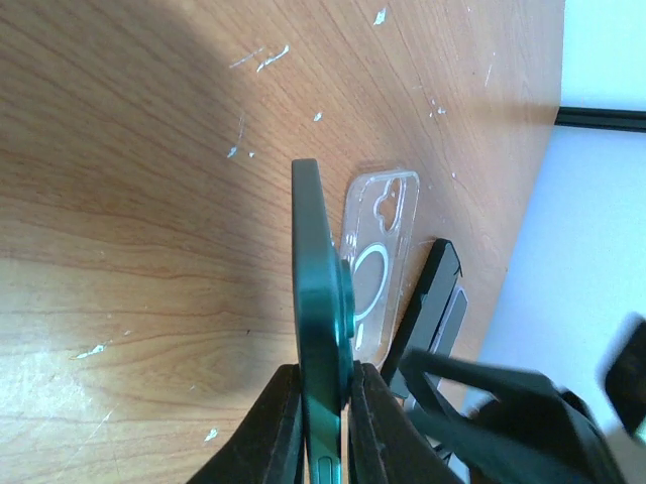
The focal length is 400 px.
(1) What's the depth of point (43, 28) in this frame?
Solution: 93 mm
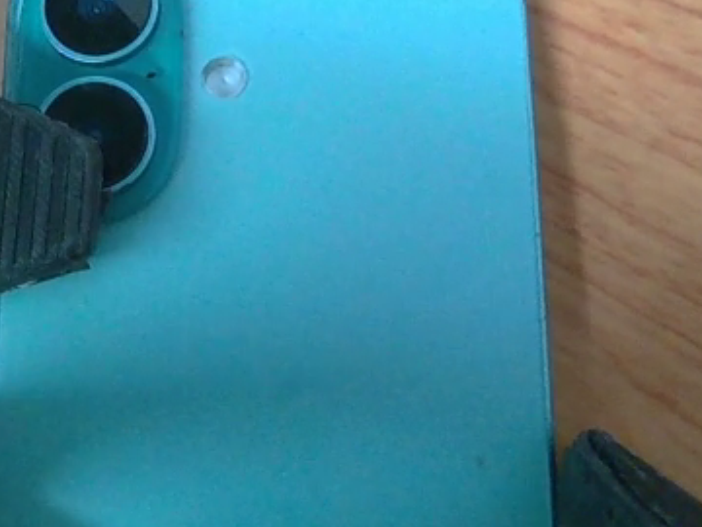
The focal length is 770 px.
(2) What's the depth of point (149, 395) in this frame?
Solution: 93 mm
